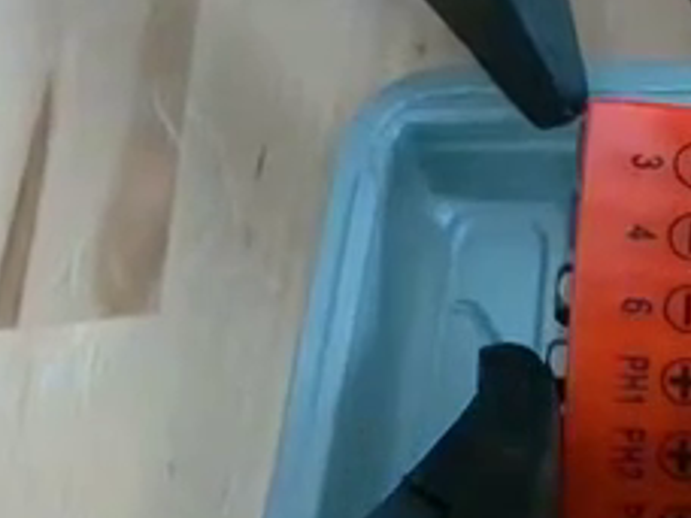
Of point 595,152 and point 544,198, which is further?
point 544,198

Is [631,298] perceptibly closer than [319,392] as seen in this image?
Yes

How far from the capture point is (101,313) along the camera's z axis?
0.16 metres

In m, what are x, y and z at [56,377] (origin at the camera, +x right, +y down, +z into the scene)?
(-0.042, 0.018, 0.162)

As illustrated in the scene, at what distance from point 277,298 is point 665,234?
0.07 meters

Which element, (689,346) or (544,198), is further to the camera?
(544,198)

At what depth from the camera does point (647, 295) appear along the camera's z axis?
0.11m

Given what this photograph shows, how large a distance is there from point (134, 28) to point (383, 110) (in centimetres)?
6.2

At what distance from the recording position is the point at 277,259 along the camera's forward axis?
159 mm

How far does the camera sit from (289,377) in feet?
0.49

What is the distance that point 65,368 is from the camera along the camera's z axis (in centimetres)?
16.2

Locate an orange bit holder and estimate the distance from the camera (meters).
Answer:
(656,346), 0.105 meters

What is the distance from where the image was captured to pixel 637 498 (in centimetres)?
10.1

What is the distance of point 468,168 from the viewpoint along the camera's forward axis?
14.6 cm

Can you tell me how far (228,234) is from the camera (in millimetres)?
163

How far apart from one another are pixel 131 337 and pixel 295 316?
26mm

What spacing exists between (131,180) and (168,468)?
0.05m

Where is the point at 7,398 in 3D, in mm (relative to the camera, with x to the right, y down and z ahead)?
(-49, 21, 162)
